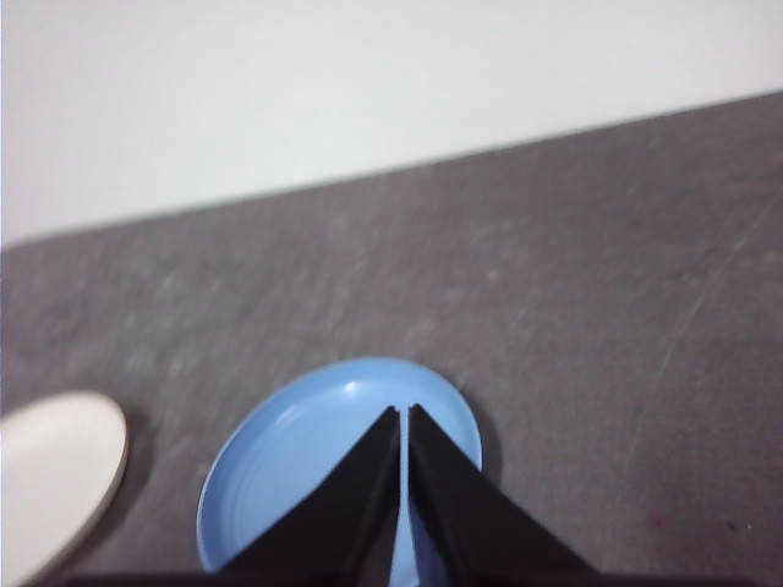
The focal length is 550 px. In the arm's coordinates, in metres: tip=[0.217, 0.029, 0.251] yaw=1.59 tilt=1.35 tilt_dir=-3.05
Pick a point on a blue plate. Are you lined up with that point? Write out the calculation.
Blue plate: at (319, 454)
Going straight down, the gripper lands: below the image
Gap right in the image ≈ -0.132 m
Gap up in the image ≈ 0.188 m
Image right, in the arm's axes = (cos(yaw), sin(yaw)) = (cos(1.59), sin(1.59)) = (-0.019, 1.000)
Image up, in the arm's axes = (-sin(yaw), cos(yaw)) = (-1.000, -0.019)
Move = gap right * image right + gap up * image up = -0.132 * (-0.019, 1.000) + 0.188 * (-1.000, -0.019) = (-0.185, -0.136) m
Target = tip + move = (0.217, 0.029) + (-0.185, -0.136) = (0.032, -0.107) m
Length of the move = sqrt((-0.185)^2 + (-0.136)^2) = 0.230 m
Lined up (within 0.02 m)? 0.230 >= 0.02, so no
